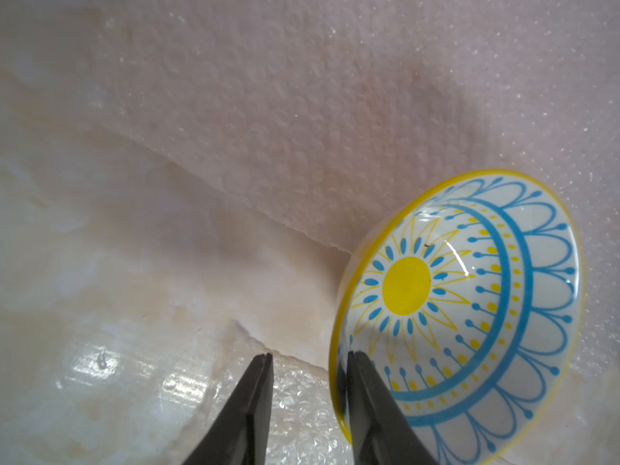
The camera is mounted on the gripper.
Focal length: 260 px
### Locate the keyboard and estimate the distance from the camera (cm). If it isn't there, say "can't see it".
can't see it

